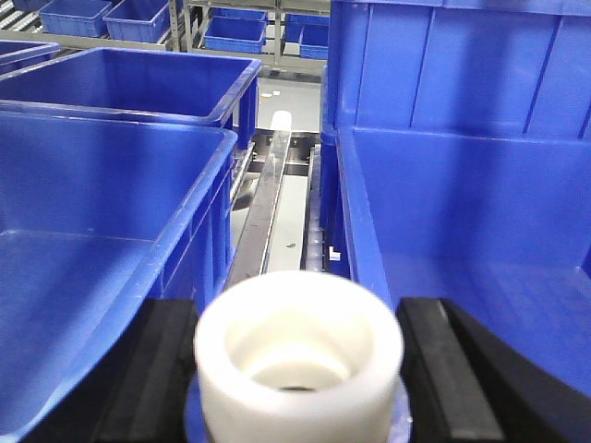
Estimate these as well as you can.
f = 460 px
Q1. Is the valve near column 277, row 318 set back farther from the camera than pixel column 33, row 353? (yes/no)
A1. No

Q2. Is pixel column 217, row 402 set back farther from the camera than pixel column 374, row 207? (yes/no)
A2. No

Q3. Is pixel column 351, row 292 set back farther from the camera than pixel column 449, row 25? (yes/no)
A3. No

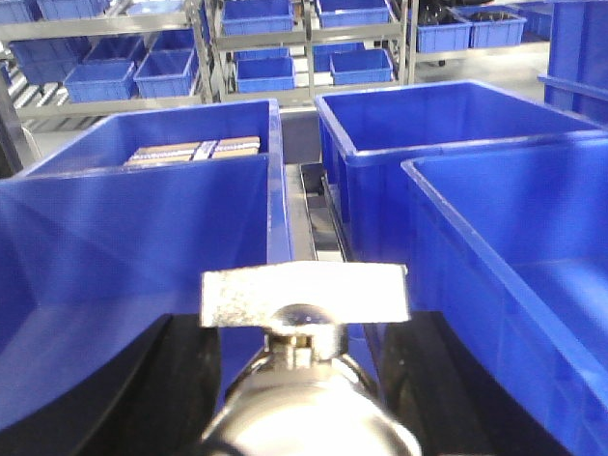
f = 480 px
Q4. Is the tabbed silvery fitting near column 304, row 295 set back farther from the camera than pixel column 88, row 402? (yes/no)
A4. Yes

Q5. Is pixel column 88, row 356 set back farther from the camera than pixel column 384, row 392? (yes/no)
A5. Yes

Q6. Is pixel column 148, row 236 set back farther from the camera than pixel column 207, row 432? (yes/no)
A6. Yes

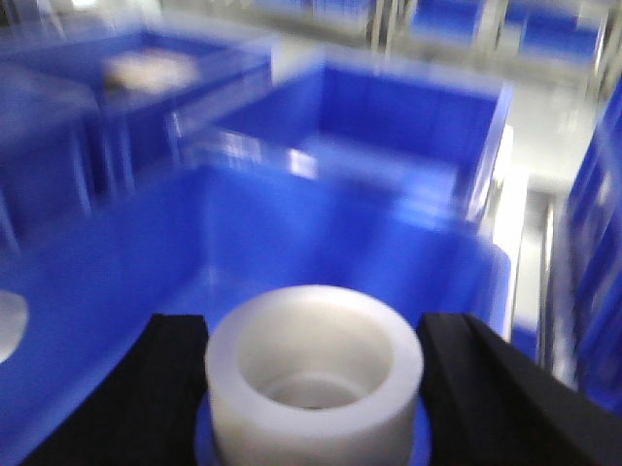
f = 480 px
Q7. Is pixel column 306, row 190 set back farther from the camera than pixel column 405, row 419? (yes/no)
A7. Yes

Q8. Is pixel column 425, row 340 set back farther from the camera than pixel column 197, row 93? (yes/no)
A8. No

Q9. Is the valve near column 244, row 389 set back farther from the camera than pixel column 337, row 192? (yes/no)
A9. No

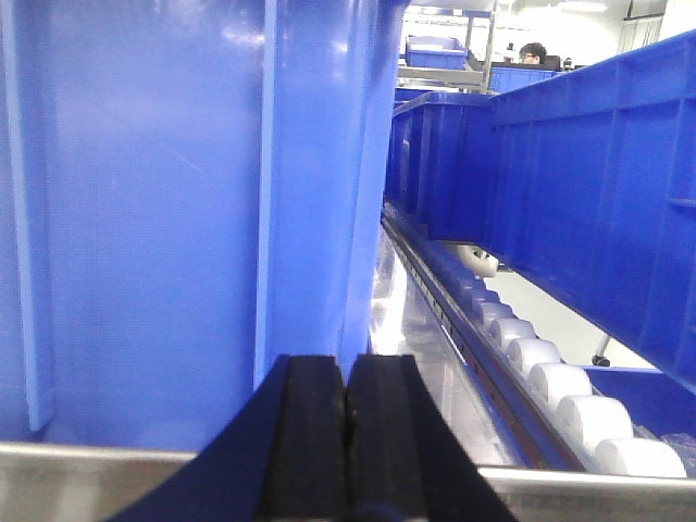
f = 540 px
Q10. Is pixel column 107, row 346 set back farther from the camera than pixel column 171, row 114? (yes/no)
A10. Yes

